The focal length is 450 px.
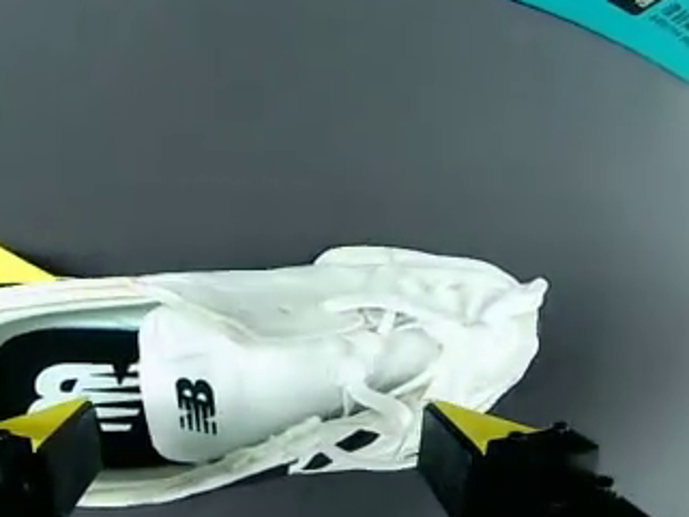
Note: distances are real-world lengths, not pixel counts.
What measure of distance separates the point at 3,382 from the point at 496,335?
0.216 m

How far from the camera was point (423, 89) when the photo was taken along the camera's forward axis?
277 mm

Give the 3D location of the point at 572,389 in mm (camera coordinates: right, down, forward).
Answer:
(175, 98, 301)

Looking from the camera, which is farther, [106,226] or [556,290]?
[556,290]

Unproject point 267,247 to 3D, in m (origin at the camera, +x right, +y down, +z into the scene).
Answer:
(-0.040, -0.006, 0.230)

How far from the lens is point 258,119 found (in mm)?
235

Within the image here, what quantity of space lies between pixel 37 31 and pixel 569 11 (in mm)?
428

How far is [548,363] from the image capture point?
29.2cm

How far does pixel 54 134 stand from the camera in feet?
0.638

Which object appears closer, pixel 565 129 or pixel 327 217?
pixel 327 217

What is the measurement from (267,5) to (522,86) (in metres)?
0.198

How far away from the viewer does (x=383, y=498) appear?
240mm

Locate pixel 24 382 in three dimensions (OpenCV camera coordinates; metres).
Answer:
(-0.125, 0.052, 0.142)

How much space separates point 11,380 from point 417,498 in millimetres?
231

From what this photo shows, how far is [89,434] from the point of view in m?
0.101

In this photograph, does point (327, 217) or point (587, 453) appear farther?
point (327, 217)

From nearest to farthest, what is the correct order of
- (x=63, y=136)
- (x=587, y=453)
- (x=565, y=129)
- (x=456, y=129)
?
(x=587, y=453), (x=63, y=136), (x=456, y=129), (x=565, y=129)

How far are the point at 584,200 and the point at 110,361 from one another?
340mm

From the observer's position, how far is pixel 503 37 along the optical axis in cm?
31.3

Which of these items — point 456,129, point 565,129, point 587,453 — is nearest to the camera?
point 587,453

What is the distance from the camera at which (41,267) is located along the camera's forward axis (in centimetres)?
18.7

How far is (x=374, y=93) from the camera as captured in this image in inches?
10.35

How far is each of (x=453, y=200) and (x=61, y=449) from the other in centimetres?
24.6
